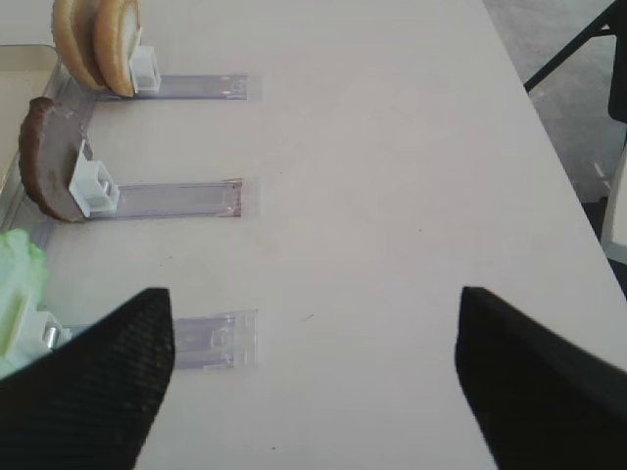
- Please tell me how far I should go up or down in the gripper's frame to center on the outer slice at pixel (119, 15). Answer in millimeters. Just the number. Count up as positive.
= 78
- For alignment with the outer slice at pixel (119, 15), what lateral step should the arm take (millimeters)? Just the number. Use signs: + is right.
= -139
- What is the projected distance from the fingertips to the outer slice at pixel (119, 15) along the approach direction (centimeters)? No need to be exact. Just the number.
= 27
